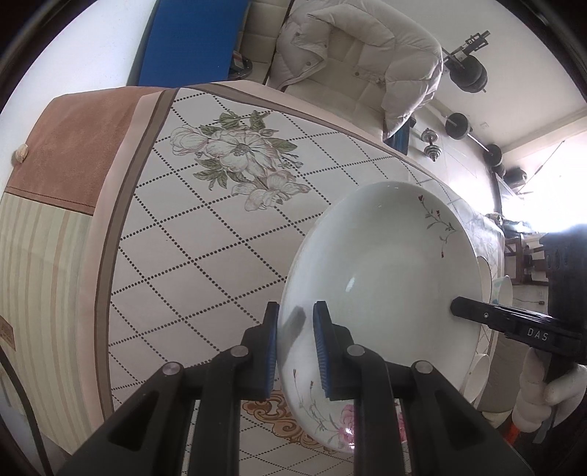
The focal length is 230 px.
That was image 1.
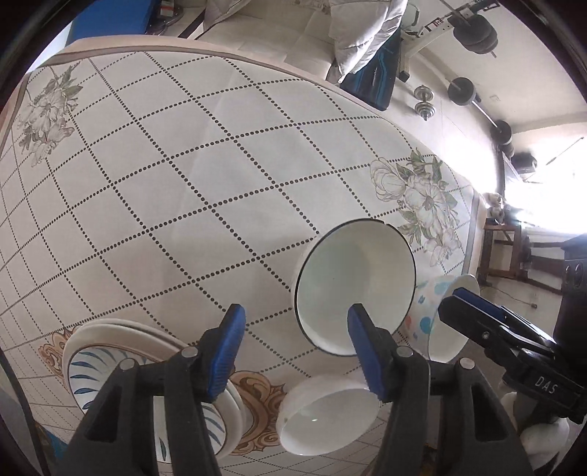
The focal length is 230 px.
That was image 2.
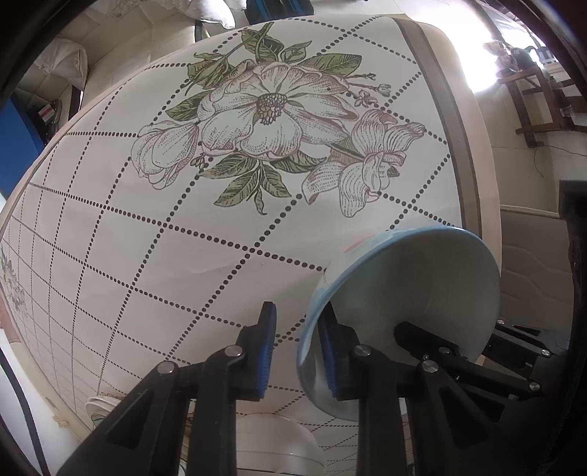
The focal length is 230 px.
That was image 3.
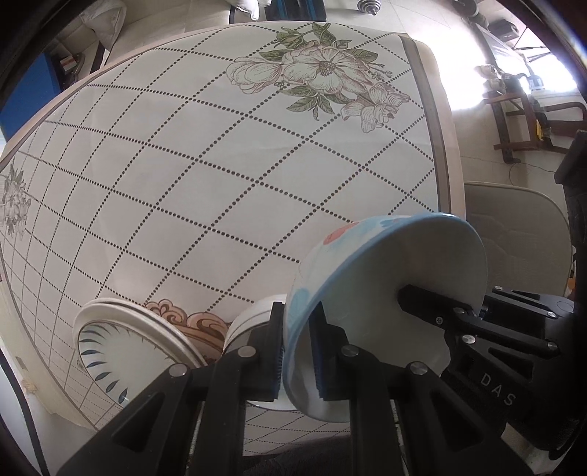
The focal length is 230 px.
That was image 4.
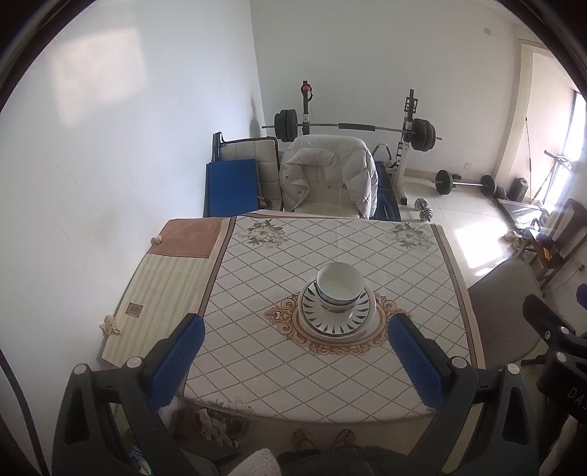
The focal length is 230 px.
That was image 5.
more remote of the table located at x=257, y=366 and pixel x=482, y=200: pixel x=482, y=200
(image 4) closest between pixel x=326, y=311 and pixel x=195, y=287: pixel x=326, y=311
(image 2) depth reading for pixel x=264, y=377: 0.214 meters
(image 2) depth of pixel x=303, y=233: 0.213 meters
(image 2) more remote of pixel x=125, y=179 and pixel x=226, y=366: pixel x=125, y=179
